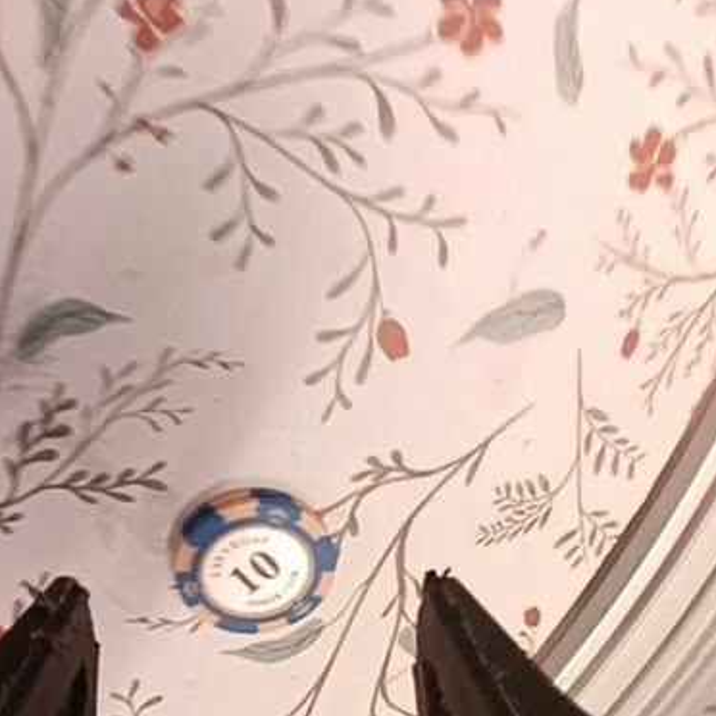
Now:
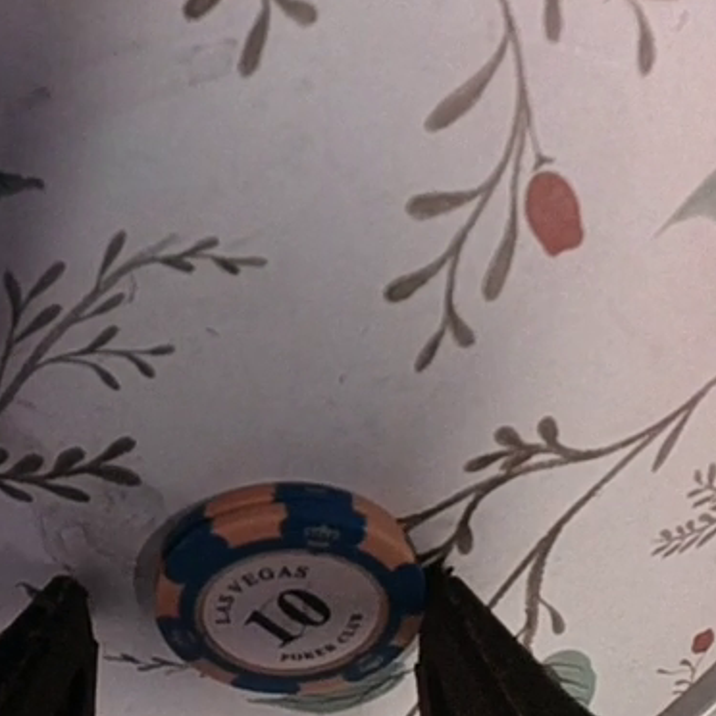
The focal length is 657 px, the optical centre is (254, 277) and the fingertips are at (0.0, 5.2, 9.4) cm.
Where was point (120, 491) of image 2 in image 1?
[154, 495]
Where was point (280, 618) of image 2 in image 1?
[249, 573]
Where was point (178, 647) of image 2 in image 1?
[186, 596]
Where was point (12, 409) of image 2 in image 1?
[95, 444]
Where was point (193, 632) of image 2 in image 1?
[197, 583]
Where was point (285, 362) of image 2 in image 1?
[252, 417]
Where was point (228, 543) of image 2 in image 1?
[224, 520]
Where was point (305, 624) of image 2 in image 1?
[264, 577]
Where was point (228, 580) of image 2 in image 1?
[221, 545]
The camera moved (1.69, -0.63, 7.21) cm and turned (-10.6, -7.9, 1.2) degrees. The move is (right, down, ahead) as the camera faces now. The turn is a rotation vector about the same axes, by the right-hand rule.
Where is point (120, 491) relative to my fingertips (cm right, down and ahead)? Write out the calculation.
In image 1: (154, 495)
Lens distortion: small
Without the rotation = (154, 495) rotated by (10.6, 7.9, -1.2) degrees = (251, 366)
Shift in x = 251 - 120 = 131 px
Pixels from centre = 251 - 254 = -3 px
Depth = (focal length * move right - pixels from centre * move ahead) / shift = (657 * 1.69 - (-3) * 7.21) / 131 = (1110.33 - (-21.63)) / 131 = 1131.96 / 131 = 8.6 cm
Right of the camera ~ -1.9 cm
Down from the camera ~ 3.0 cm
Offset = (right, down, depth) - fingertips = (-1.9, 3.0, 8.6) - (0.0, 5.2, 9.4) = (-1.9, -2.2, -0.8) cm
If I closed now, would that point be between the fingertips? no
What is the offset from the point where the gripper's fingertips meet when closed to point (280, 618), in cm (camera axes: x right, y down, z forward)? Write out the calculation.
In image 1: (249, 573)
Lens distortion: large, but it has little effect on this depth
Without the rotation = (249, 573) rotated by (10.6, 7.9, -1.2) degrees = (342, 437)
Shift in y = 437 - 618 = -181 px
Pixels from centre = 437 - 277 = 160 px
Depth = (focal length * move down - pixels from centre * move ahead) / shift = (657 * (-0.63) - 160 * 7.21) / (-181) = (-413.91 - 1153.6) / (-181) = -1567.51 / (-181) = 8.7 cm
Right of the camera ~ 0.4 cm
Down from the camera ~ 4.9 cm
Offset = (right, down, depth) - fingertips = (0.4, 4.9, 8.7) - (0.0, 5.2, 9.4) = (0.4, -0.3, -0.7) cm
If I closed now, would that point be between the fingertips? yes
